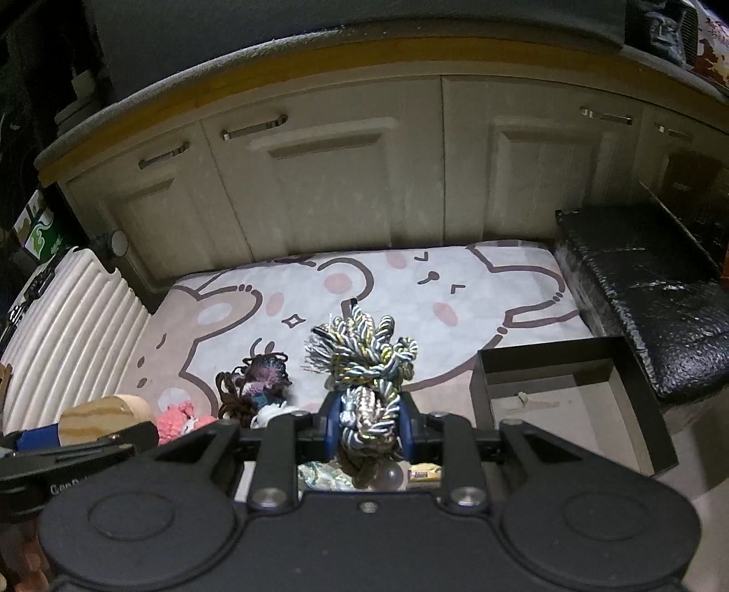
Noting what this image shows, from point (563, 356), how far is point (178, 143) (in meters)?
0.617

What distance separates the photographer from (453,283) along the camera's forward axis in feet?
1.651

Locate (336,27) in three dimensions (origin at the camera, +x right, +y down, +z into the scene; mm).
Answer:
(-40, -335, 285)

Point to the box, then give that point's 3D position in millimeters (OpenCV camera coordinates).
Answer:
[638,401], at (305, 96, 292)

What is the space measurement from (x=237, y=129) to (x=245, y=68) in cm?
10.7

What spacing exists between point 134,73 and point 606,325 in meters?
0.730

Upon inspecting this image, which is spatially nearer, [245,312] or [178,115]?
[178,115]

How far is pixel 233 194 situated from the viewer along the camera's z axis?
19.71 inches

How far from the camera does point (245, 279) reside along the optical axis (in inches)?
22.35

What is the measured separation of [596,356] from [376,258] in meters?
0.366

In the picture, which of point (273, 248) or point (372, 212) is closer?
point (372, 212)

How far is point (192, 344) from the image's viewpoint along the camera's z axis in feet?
1.613

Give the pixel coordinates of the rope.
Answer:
[364,364]

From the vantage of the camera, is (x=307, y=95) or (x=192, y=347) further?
(x=192, y=347)

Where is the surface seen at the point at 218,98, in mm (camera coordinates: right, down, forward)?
(-205, -295, 354)

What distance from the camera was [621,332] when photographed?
33.5 cm

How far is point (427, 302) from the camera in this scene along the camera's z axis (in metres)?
0.486

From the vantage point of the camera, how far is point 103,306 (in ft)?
1.457

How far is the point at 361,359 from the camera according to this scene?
0.134 meters
